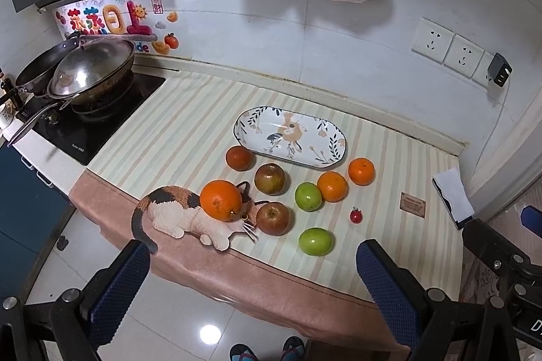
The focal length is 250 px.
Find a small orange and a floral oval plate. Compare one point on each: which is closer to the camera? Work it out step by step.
Small orange: pixel (333, 186), depth ≈ 49.7 cm
Floral oval plate: pixel (281, 134), depth ≈ 63.3 cm
Compare the depths: 49.7 < 63.3
Closer to the camera: small orange
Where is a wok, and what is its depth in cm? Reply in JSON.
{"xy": [97, 65], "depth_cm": 59.2}
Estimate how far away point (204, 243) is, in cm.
48.1
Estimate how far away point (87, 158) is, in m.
0.611
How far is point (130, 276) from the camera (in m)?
0.091
